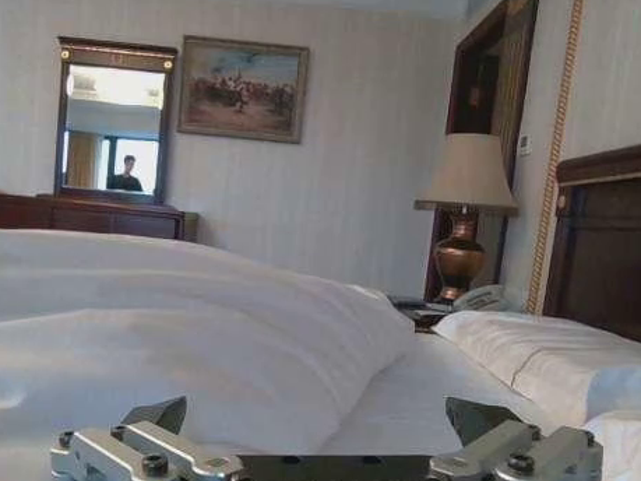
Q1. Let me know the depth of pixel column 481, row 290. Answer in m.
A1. 2.152 m

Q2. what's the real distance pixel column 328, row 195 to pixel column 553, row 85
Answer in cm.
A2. 169.2 cm

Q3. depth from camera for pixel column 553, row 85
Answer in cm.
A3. 221.2 cm

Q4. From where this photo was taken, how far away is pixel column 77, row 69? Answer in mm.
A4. 3461 mm

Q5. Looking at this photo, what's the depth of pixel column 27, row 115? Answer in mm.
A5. 3485 mm

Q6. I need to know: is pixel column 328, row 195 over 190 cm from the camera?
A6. Yes

